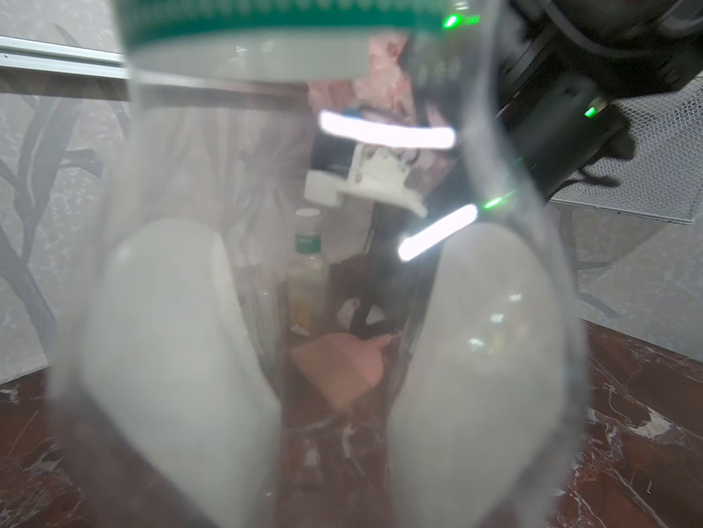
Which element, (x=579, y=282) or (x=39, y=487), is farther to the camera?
(x=579, y=282)

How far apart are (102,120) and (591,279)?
0.931 metres

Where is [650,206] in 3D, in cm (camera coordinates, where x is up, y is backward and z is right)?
(8.8, -51.2, 48.4)

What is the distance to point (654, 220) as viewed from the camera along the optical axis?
567 millimetres

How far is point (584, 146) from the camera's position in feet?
0.578

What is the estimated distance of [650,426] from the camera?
0.395 metres

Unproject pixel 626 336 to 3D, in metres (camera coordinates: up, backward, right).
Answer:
(-0.122, -0.564, 0.492)

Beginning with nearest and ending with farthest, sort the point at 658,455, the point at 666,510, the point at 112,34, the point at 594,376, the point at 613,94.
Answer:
1. the point at 613,94
2. the point at 666,510
3. the point at 658,455
4. the point at 112,34
5. the point at 594,376

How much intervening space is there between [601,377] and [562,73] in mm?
468

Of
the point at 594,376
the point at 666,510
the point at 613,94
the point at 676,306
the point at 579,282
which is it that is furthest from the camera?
the point at 579,282

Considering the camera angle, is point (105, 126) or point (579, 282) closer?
point (105, 126)

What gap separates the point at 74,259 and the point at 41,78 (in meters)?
0.235

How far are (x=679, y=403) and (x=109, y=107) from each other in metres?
0.901

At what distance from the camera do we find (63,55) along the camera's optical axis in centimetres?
34.6

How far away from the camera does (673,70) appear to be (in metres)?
0.146

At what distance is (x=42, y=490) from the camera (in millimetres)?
273

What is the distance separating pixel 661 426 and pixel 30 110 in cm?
89.7

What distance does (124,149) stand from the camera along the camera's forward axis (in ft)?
1.428

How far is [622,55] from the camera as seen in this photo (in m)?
0.148

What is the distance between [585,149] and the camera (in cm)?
17.7

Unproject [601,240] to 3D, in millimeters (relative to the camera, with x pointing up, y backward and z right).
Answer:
(44, -622, 497)

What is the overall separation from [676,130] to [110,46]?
2.806ft

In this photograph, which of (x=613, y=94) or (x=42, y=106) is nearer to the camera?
(x=613, y=94)
